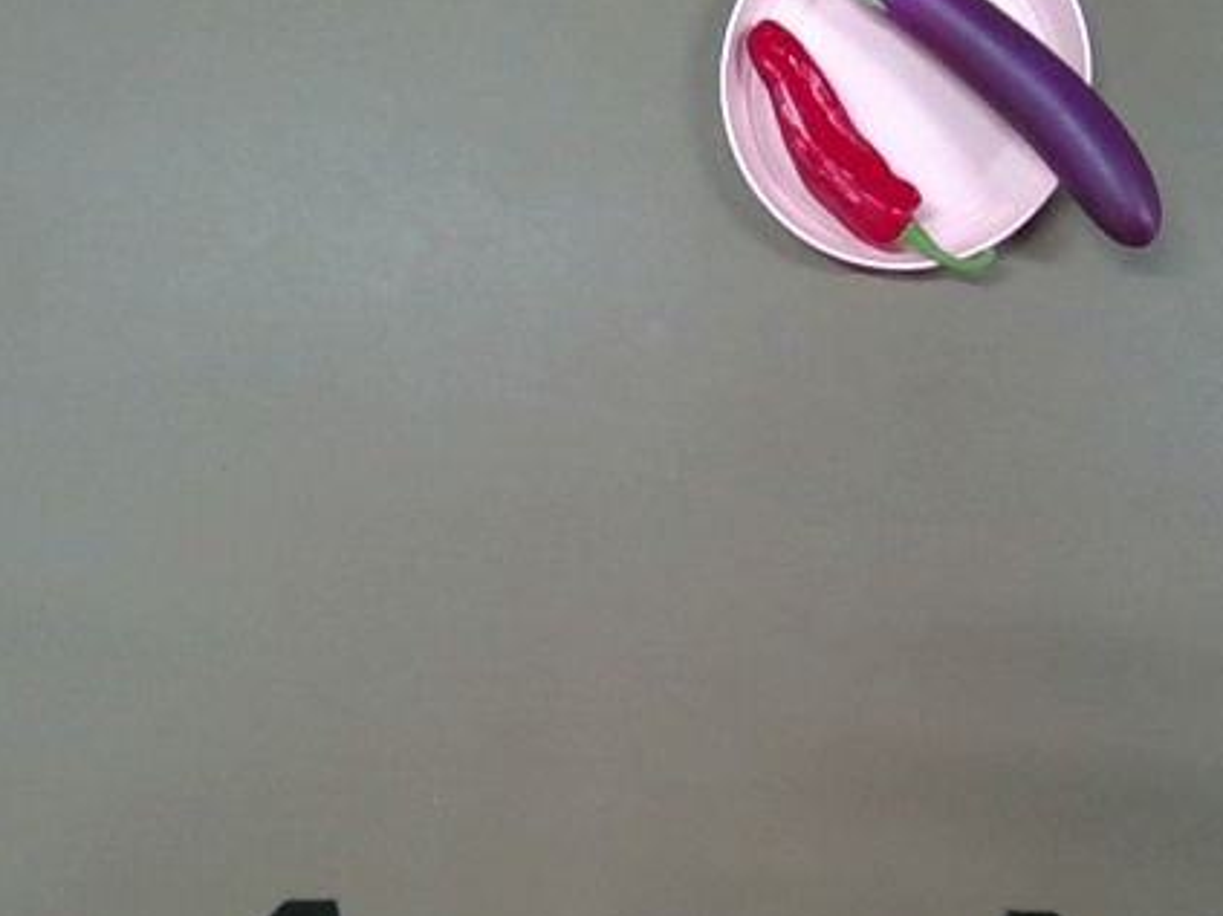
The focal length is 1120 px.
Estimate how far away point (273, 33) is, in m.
0.627
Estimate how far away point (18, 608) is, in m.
0.672
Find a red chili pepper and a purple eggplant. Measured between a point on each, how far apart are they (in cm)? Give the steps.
Red chili pepper: pixel (831, 128), depth ≈ 60.2 cm
Purple eggplant: pixel (1001, 73), depth ≈ 58.5 cm
Difference in the image plane ≈ 9.1 cm
Depth difference = 60.2 - 58.5 = 1.7 cm
Straight-line distance = √(difference in the image plane² + depth difference²) = √(9.1² + 1.7²) = 9.3 cm
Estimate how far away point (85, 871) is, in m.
0.692
